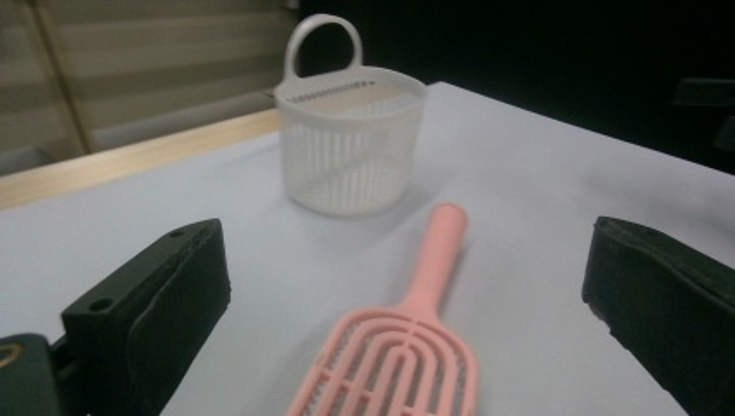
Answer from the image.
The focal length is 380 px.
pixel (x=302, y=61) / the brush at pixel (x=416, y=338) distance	54.8 in
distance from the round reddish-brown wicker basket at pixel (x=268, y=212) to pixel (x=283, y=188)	Not in this picture
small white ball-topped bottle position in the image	Not in the image
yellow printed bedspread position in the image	Not in frame
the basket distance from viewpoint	10.6 in
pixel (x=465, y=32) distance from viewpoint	46.9 in
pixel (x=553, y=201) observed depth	14.8 in
